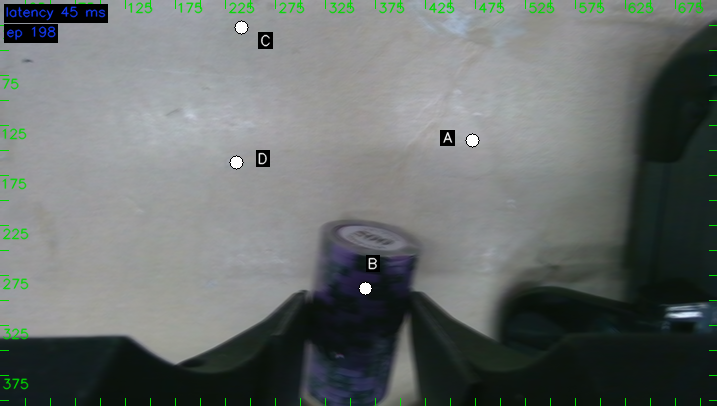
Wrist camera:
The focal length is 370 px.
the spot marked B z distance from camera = 12.2 centimetres
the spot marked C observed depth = 13.9 centimetres
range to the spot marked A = 15.3 centimetres
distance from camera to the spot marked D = 15.4 centimetres
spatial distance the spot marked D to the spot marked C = 5.3 centimetres
